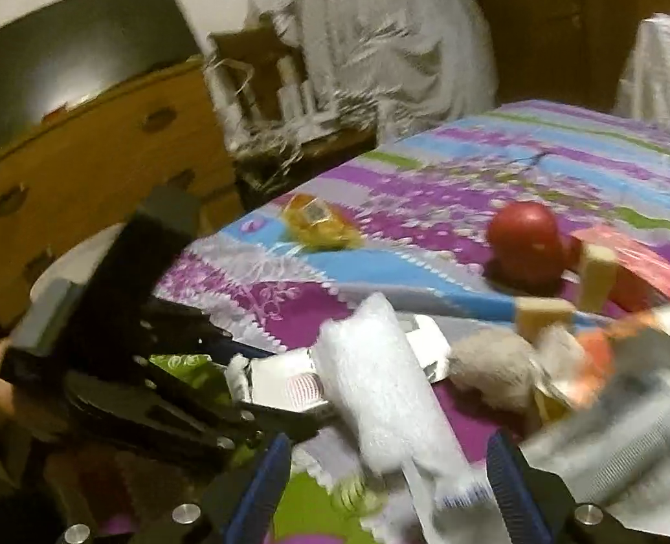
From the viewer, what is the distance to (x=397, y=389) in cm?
19.9

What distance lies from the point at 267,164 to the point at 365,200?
82.0 cm

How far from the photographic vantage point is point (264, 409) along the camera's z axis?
21.3 cm

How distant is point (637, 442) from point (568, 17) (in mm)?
2697

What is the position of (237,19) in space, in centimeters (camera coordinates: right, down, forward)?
(-44.0, -108.2, 140.9)

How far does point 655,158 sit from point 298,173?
1036 millimetres

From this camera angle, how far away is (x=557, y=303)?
0.23 metres

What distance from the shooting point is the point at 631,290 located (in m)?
0.26

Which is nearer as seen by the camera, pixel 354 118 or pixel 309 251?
pixel 309 251

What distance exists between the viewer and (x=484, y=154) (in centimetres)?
64.8

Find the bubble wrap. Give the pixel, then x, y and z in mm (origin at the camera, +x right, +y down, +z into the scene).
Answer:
[381, 383], at (24, 59, 206)

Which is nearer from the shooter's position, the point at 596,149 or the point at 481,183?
the point at 481,183

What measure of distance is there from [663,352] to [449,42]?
1.97 m

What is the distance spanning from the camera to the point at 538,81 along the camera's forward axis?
215.1 centimetres

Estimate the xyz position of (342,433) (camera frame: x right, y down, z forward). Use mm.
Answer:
(3, 94, 220)

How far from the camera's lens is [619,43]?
51.65 inches

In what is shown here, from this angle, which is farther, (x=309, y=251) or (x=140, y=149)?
(x=140, y=149)

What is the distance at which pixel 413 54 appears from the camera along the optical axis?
4.788ft
